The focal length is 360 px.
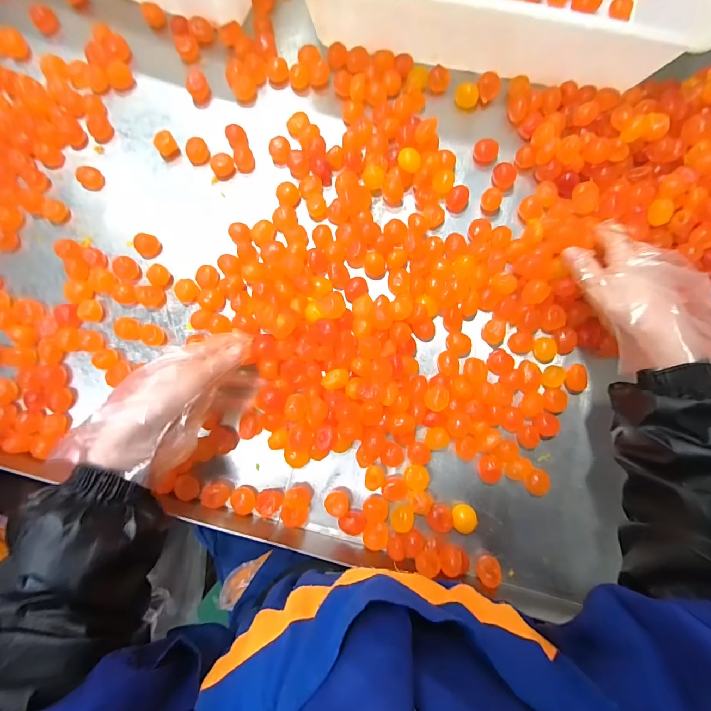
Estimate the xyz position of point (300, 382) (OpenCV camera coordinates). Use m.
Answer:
(-0.057, 0.028, 0.376)

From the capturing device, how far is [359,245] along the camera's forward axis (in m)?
0.395

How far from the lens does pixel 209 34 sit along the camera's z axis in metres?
0.425

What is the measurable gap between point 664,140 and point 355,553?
54.0 centimetres

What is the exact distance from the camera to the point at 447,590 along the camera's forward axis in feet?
0.877

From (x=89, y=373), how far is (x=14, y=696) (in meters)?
0.280

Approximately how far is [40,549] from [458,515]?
1.127 ft

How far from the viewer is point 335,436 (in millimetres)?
374

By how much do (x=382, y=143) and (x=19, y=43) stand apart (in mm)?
446

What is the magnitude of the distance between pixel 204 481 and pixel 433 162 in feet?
1.409

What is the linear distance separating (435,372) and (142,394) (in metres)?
0.279

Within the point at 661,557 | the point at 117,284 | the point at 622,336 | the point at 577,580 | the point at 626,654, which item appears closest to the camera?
the point at 626,654

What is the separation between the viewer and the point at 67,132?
1.363ft

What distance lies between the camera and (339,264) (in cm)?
39.9

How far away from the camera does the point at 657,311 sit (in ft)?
0.931

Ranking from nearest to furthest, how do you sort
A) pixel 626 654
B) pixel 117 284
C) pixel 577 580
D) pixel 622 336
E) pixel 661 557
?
1. pixel 626 654
2. pixel 661 557
3. pixel 622 336
4. pixel 577 580
5. pixel 117 284

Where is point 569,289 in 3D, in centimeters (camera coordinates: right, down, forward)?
(22.1, -6.8, 37.5)

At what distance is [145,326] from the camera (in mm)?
394

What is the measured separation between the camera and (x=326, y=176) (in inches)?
16.31

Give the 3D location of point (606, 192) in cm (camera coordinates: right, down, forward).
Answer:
(27.6, -17.9, 39.9)

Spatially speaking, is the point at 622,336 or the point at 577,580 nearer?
the point at 622,336

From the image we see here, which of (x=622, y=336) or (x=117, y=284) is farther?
(x=117, y=284)

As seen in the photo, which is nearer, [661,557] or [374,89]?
[661,557]
